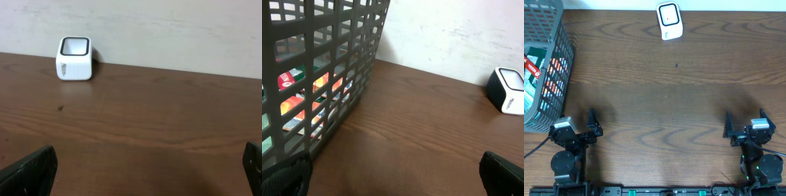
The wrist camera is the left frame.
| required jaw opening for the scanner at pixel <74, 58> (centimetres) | 9 |
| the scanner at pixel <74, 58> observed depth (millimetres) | 461 |
